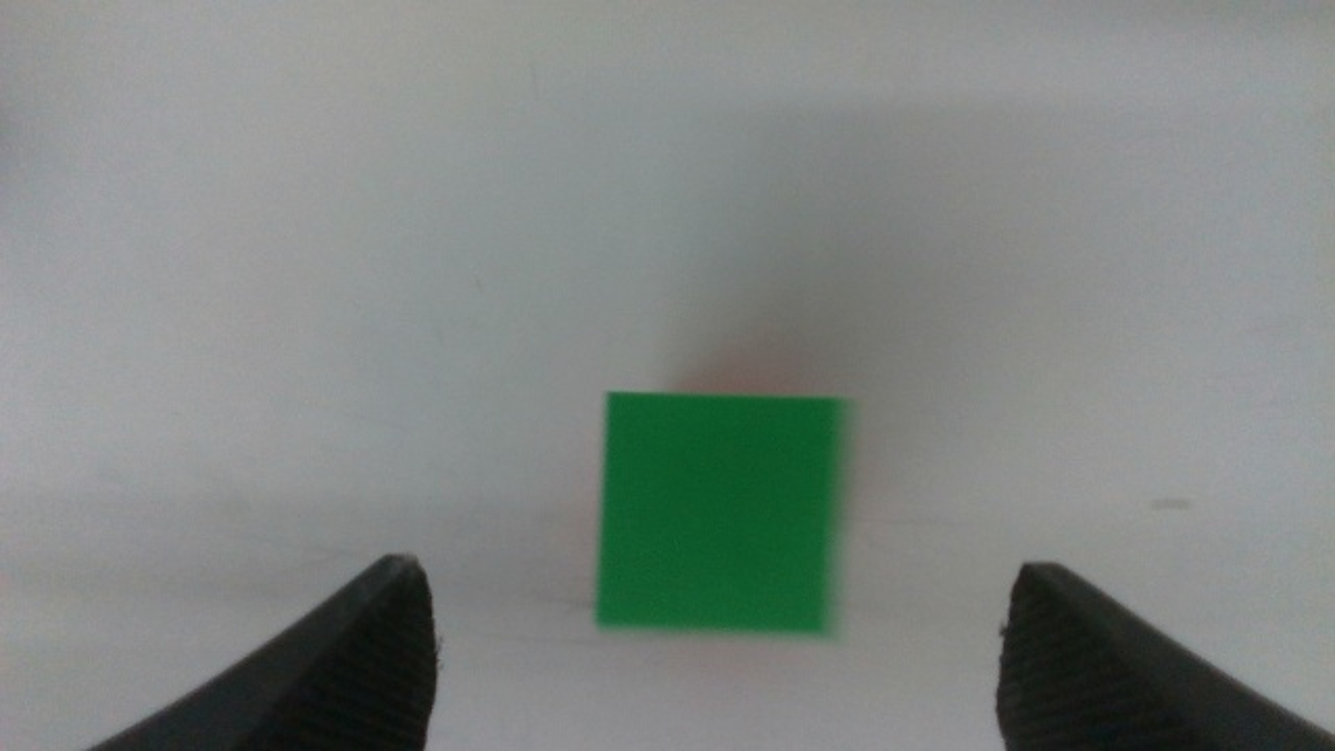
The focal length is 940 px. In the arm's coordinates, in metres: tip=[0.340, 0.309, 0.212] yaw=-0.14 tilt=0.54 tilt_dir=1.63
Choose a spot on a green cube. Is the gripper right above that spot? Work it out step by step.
Green cube: at (720, 472)
Going straight down, the gripper lands at: (745, 589)
Offset right in the image: about -0.006 m
Offset up in the image: about 0.025 m
Image right, in the arm's axes = (cos(yaw), sin(yaw)) = (cos(-0.14), sin(-0.14)) = (0.990, -0.140)
Image up, in the arm's axes = (-sin(yaw), cos(yaw)) = (0.140, 0.990)
Move = offset right * image right + offset up * image up = -0.006 * (0.990, -0.140) + 0.025 * (0.140, 0.990) = (-0.002, 0.026) m
Goal = tip + move = (0.340, 0.309) + (-0.002, 0.026) = (0.338, 0.335) m
Length of the move = sqrt((-0.002)^2 + 0.026^2) = 0.026 m
Lined up (within 0.02 m)? 0.026 >= 0.02, so no
